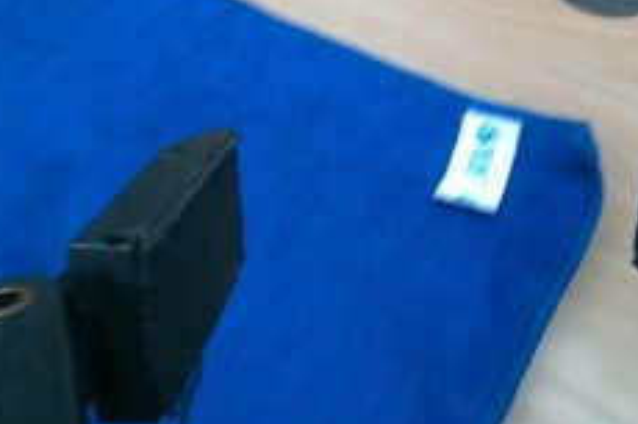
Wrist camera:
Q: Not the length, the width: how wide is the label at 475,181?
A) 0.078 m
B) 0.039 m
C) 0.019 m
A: C)
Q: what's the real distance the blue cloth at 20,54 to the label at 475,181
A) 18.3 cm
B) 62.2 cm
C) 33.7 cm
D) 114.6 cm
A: A)
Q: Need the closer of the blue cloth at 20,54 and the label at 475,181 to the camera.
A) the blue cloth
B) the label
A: B)
